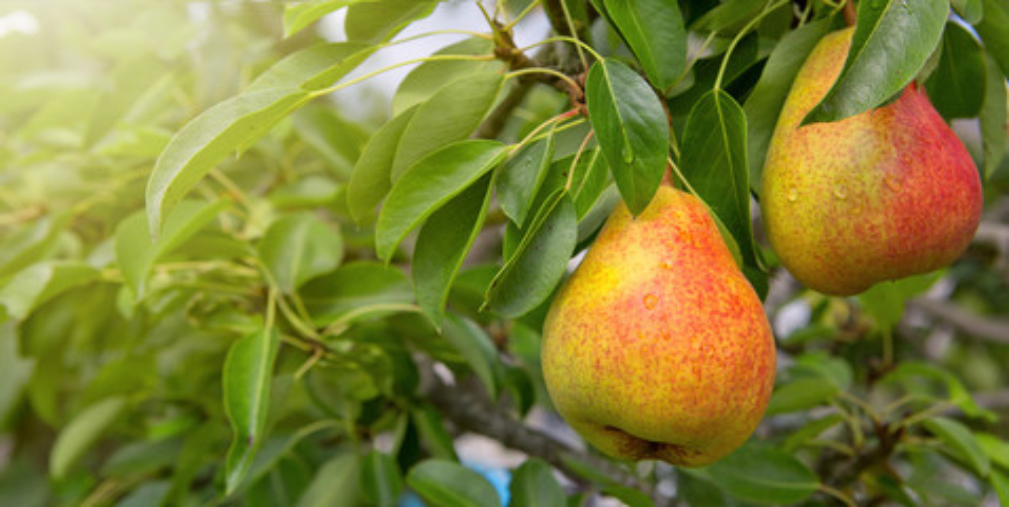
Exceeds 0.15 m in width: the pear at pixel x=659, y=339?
no
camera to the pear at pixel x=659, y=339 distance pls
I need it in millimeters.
around 408 mm
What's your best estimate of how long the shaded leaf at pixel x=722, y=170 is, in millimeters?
around 71 mm
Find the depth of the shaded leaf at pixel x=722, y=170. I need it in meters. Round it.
around 0.46 m
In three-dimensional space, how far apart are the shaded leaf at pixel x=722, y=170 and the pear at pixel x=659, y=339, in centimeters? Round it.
around 8 cm
